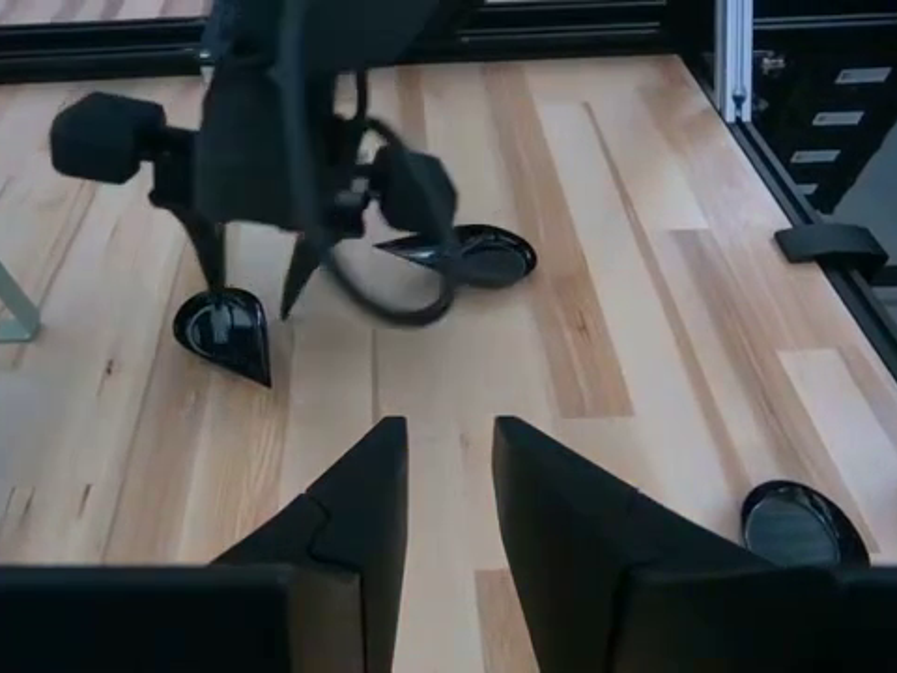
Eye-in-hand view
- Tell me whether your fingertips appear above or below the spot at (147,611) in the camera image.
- above
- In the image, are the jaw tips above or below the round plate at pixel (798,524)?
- above
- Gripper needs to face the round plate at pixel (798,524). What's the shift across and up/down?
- 16.4 cm to the right; 10.8 cm down
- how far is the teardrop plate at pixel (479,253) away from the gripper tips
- 27.1 cm
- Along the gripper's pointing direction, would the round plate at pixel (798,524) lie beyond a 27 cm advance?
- no
